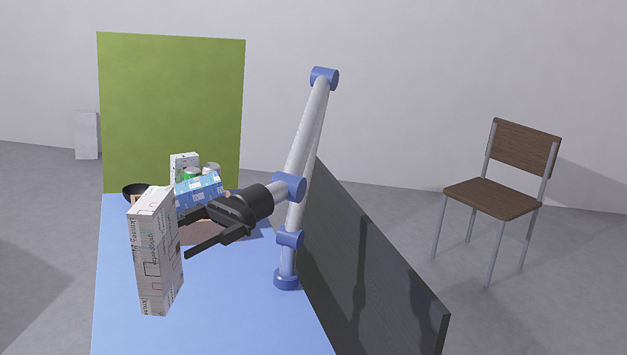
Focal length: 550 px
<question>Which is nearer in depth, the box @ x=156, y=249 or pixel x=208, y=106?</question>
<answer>the box @ x=156, y=249</answer>
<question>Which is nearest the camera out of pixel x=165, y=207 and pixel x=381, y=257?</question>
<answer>pixel x=165, y=207</answer>
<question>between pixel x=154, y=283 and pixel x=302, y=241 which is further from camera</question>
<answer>pixel x=302, y=241</answer>
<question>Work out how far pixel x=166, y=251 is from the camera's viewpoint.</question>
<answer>approximately 0.843 m</answer>
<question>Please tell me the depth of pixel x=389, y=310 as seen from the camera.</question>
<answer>approximately 1.357 m</answer>
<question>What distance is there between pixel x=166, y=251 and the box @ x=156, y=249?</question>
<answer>approximately 0.043 m</answer>
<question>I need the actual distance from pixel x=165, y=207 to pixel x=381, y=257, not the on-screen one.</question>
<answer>approximately 0.707 m</answer>
